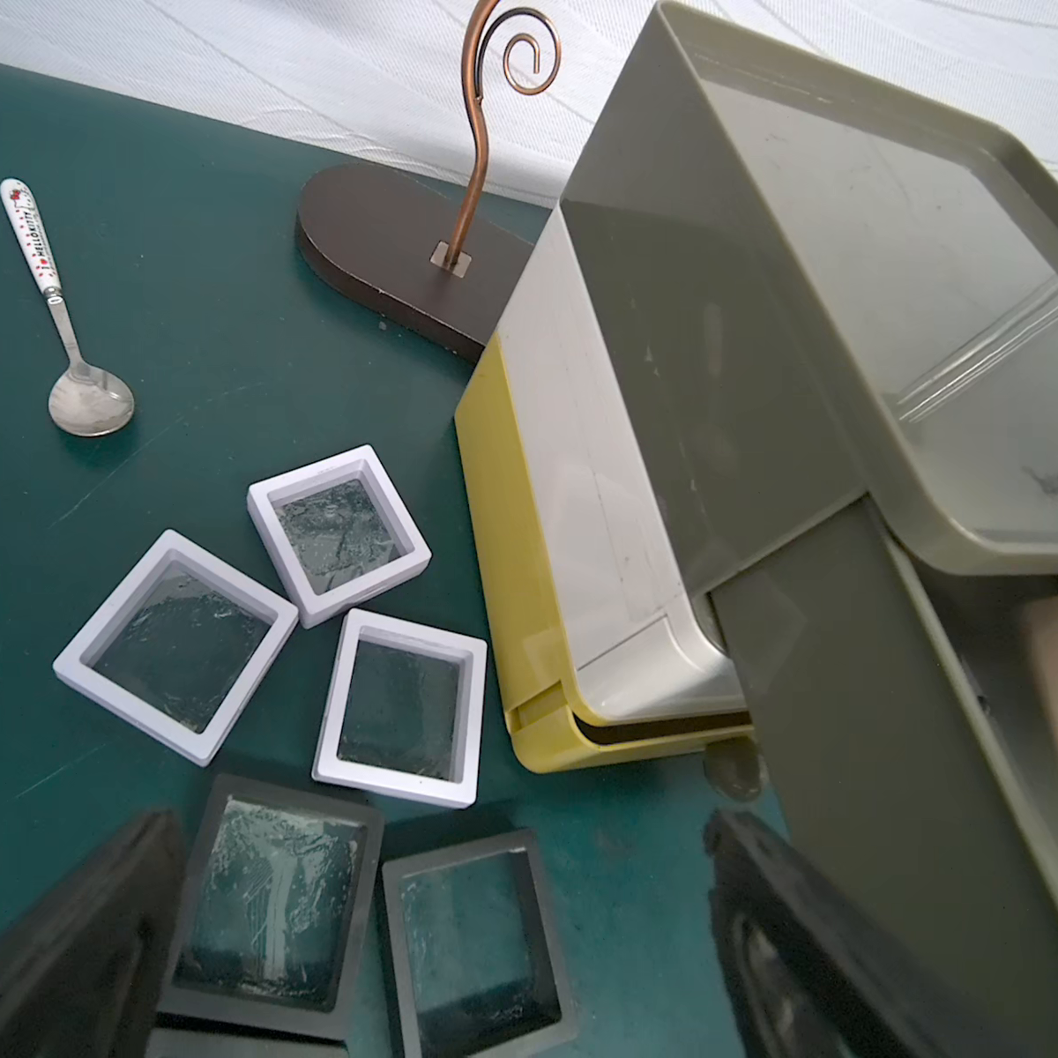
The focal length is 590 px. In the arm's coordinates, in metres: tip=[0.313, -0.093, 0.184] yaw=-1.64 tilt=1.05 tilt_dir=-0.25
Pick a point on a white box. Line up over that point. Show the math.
White box: at (175, 556)
Spot straight below the gripper: (317, 884)
Gap right in the image ≈ -0.077 m
Gap up in the image ≈ 0.118 m
Image right, in the arm's axes = (cos(yaw), sin(yaw)) = (cos(-1.64), sin(-1.64)) = (-0.069, -0.998)
Image up, in the arm's axes = (-sin(yaw), cos(yaw)) = (0.998, -0.069)
Move = gap right * image right + gap up * image up = -0.077 * (-0.069, -0.998) + 0.118 * (0.998, -0.069) = (0.123, 0.069) m
New position = tip + move = (0.313, -0.093) + (0.123, 0.069) = (0.436, -0.024) m
Length of the move = sqrt(0.123^2 + 0.069^2) = 0.141 m
Lined up to begin with (within 0.02 m)? 0.141 >= 0.02, so no
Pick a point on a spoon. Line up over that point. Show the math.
Spoon: at (93, 402)
Spot straight below the gripper: (317, 884)
Gap right in the image ≈ -0.129 m
Gap up in the image ≈ 0.186 m
Image right, in the arm's axes = (cos(yaw), sin(yaw)) = (cos(-1.64), sin(-1.64)) = (-0.069, -0.998)
Image up, in the arm's axes = (-sin(yaw), cos(yaw)) = (0.998, -0.069)
Move = gap right * image right + gap up * image up = -0.129 * (-0.069, -0.998) + 0.186 * (0.998, -0.069) = (0.195, 0.116) m
New position = tip + move = (0.313, -0.093) + (0.195, 0.116) = (0.508, 0.023) m
Length of the move = sqrt(0.195^2 + 0.116^2) = 0.227 m
Lined up to begin with (within 0.02 m)? 0.227 >= 0.02, so no
